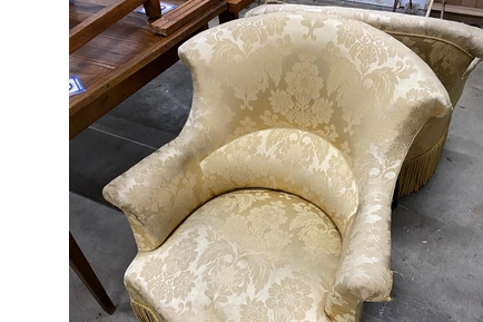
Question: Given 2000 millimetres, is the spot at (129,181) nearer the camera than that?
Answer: Yes

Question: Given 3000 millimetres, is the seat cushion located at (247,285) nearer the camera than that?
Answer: Yes

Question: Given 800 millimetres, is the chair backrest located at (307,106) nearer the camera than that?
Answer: No

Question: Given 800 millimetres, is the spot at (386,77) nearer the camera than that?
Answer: No

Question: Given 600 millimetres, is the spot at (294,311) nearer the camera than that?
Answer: No

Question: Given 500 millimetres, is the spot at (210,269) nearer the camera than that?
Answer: No

